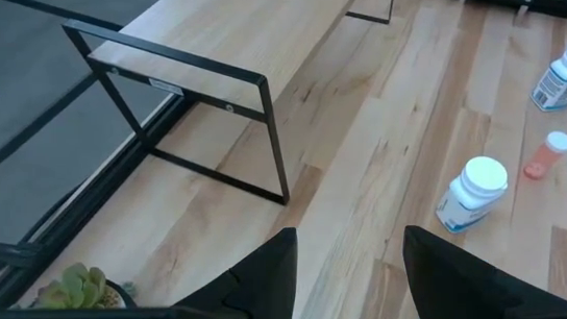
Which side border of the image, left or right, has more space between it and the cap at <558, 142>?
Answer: Left
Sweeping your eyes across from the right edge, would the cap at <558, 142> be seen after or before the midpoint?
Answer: Before
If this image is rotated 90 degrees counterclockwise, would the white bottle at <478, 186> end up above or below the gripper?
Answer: Above
